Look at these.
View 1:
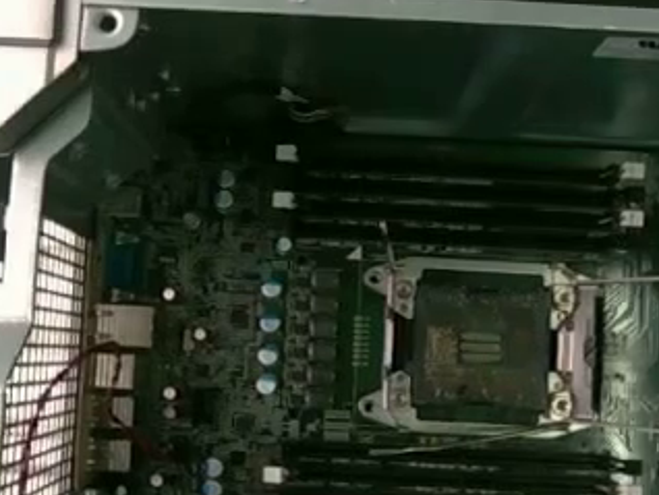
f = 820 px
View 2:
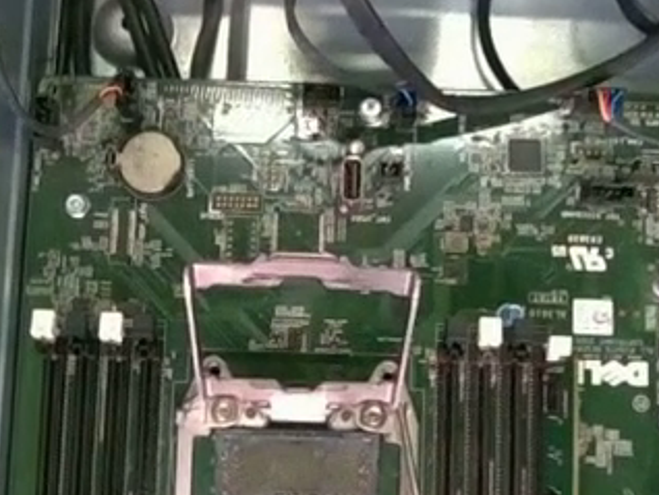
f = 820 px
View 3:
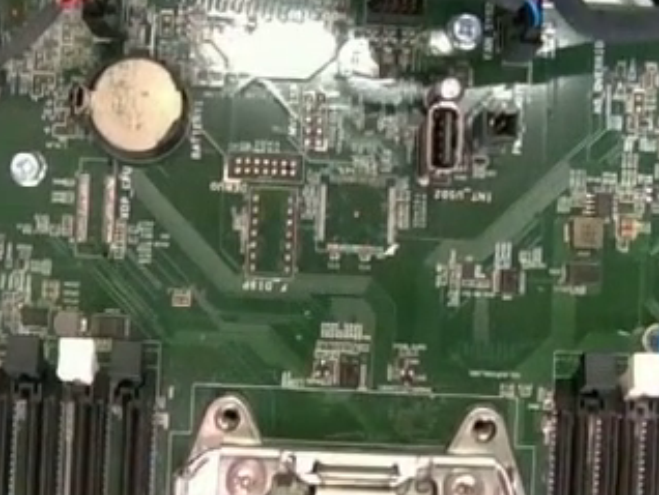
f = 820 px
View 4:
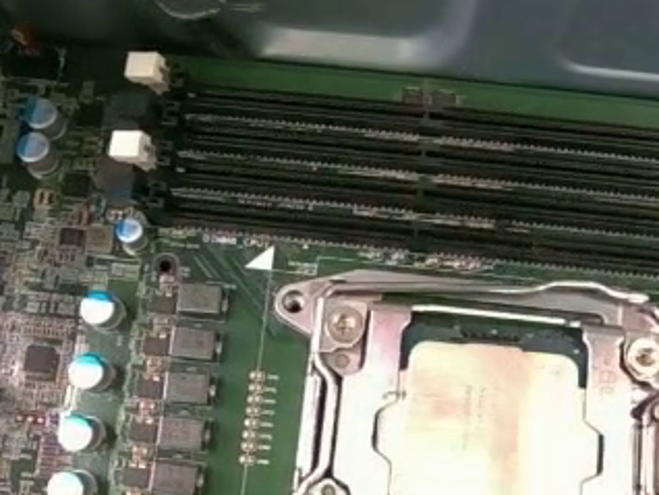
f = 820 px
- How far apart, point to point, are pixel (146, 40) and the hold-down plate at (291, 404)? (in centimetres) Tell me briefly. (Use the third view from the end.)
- Roughly 13.7 cm.
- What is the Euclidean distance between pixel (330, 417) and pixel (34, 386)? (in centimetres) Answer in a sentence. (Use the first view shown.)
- My estimate is 13.8 cm.
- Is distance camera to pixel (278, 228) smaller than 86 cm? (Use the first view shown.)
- Yes.
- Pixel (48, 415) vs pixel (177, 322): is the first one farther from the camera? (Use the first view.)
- No.
